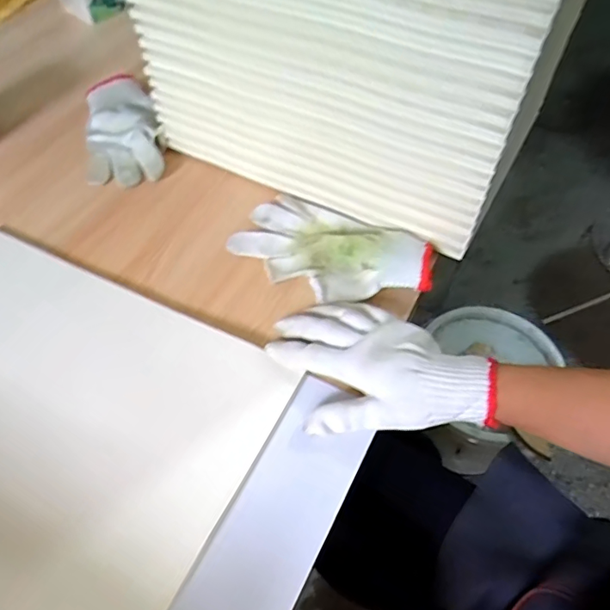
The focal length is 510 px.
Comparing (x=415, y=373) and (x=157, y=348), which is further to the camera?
(x=157, y=348)

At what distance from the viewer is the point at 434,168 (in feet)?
1.438

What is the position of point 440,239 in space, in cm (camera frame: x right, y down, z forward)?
(12.9, -6.2, 48.3)

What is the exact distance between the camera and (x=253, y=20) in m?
0.429

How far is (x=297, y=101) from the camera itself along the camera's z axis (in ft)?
1.534

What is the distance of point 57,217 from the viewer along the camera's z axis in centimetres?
55.0

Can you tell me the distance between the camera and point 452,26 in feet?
1.145

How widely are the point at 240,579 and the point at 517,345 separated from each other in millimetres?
658

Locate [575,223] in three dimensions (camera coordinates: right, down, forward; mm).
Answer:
(879, -266, 1647)

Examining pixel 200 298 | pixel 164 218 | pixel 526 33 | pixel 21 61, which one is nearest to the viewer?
pixel 526 33

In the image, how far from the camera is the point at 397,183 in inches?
18.54

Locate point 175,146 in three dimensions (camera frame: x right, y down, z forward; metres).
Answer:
(-0.151, -0.185, 0.593)

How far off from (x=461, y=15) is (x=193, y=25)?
25.0 cm

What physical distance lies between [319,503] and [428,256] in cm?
24.1

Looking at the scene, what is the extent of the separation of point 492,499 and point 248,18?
0.491 metres

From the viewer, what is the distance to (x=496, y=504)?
1.583ft

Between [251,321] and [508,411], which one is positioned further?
[251,321]

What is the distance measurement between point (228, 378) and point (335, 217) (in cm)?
20.3

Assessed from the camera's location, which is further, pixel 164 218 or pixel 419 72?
pixel 164 218

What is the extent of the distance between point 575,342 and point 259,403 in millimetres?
1290

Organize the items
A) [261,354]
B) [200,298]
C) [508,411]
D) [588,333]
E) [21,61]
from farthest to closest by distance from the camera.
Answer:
[588,333] > [21,61] > [200,298] > [261,354] > [508,411]

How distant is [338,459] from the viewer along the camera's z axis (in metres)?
0.391

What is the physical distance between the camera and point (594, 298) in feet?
4.647
